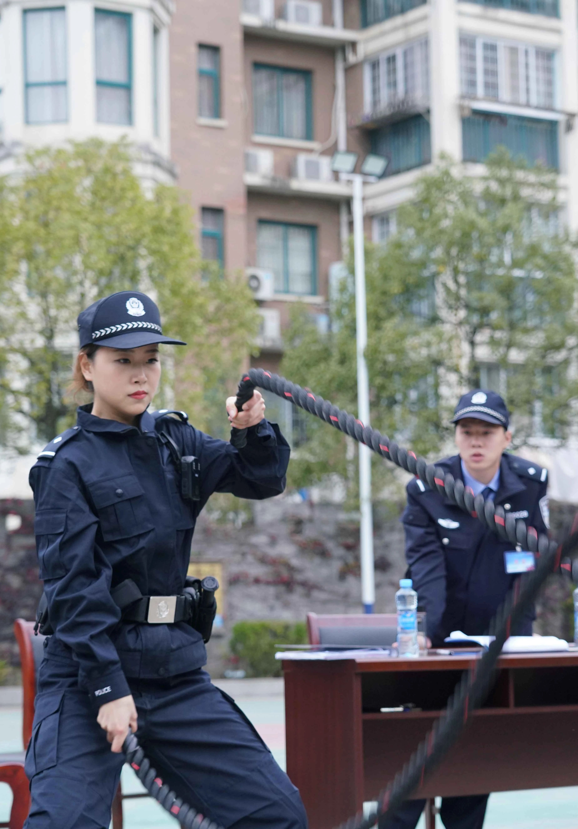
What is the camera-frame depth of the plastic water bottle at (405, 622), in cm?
466.4
